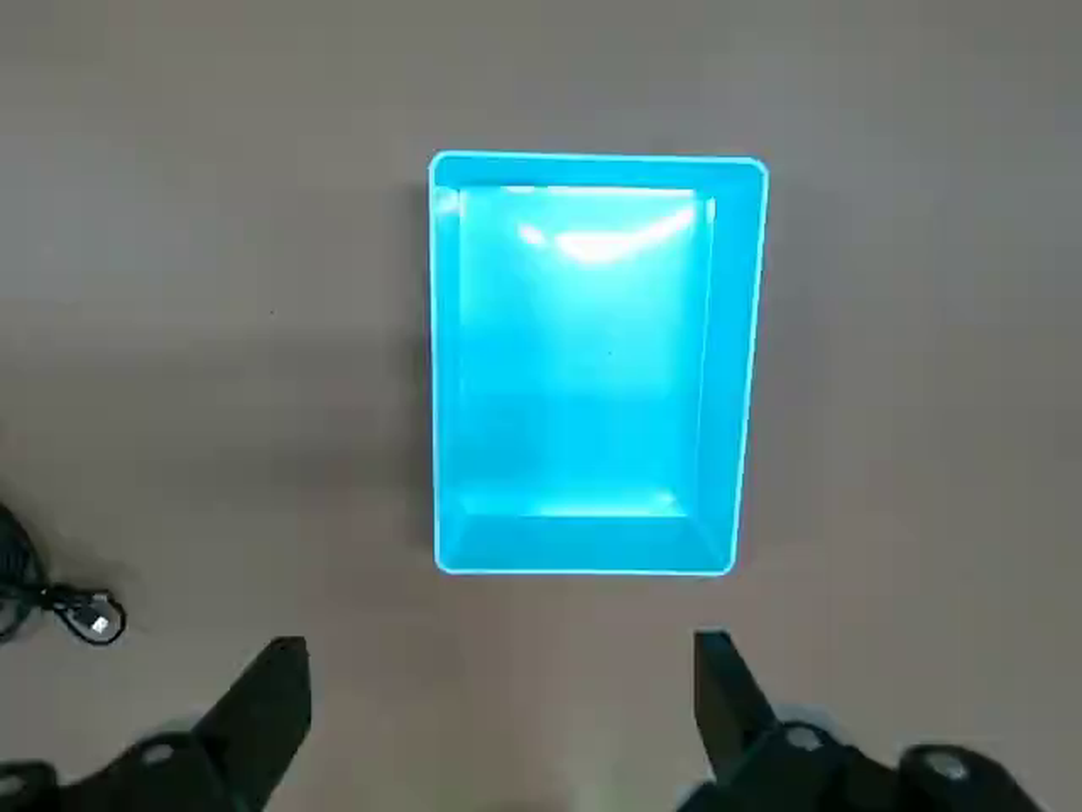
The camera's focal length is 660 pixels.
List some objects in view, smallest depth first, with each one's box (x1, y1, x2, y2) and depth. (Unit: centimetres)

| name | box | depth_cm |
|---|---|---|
| blue plastic tray | [429, 152, 768, 575] | 58.0 |
| black cable | [0, 504, 127, 646] | 62.9 |

